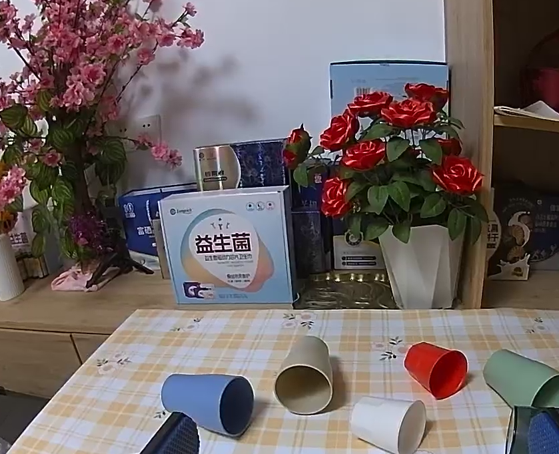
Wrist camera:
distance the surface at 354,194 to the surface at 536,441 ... 57.1 centimeters
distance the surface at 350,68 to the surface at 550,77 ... 45.2 centimeters
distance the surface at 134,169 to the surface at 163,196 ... 19.5 centimeters
